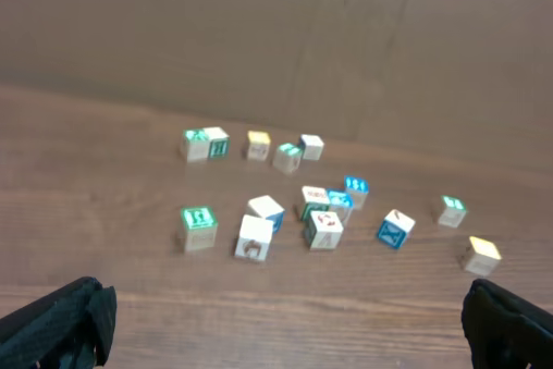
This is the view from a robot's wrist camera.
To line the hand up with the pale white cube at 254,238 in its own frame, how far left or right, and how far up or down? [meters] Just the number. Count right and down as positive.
(-0.020, 0.132)
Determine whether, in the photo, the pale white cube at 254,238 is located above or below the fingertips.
above
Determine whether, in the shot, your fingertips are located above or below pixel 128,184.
below
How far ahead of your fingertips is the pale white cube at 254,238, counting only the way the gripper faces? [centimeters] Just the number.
20.6
